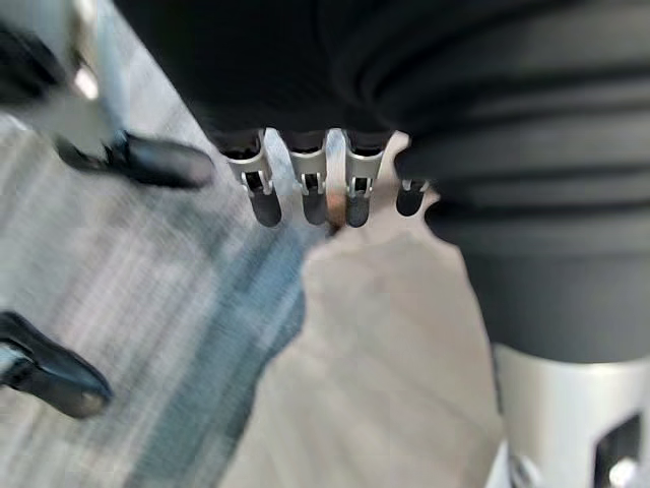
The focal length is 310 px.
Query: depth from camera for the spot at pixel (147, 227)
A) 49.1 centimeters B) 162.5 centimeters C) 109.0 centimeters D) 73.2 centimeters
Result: A
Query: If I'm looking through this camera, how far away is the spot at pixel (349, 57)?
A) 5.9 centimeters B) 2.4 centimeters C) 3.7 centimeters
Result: A
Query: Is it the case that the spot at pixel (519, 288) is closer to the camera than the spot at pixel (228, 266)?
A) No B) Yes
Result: B
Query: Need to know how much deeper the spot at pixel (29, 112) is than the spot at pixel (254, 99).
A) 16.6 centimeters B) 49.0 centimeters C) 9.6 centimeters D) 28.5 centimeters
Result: A
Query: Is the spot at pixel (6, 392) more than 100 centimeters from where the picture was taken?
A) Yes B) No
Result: B
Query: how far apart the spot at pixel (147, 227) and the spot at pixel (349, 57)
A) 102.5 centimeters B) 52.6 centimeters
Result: B
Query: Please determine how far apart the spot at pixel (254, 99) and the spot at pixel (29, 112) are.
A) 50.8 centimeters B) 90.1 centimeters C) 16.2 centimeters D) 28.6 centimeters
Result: D
